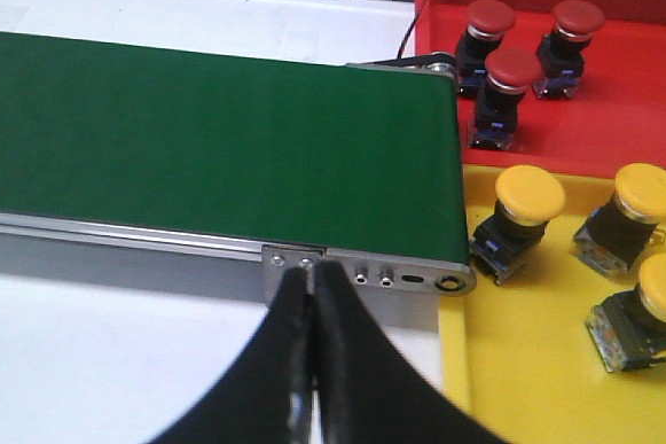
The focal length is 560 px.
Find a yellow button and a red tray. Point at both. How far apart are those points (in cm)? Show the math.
Yellow button: pixel (530, 192), depth: about 31.5 cm
Red tray: pixel (621, 119), depth: about 46.2 cm
Difference across the image: about 14.0 cm
Depth difference = 46.2 - 31.5 = 14.7 cm
Total distance = sqrt(difference across the image^2 + depth difference^2) = sqrt(14.0^2 + 14.7^2) = 20.3 cm
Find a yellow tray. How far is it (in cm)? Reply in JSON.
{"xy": [522, 364], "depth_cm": 32.9}
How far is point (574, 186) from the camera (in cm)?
38.5
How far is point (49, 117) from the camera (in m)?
0.354
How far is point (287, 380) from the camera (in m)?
0.073
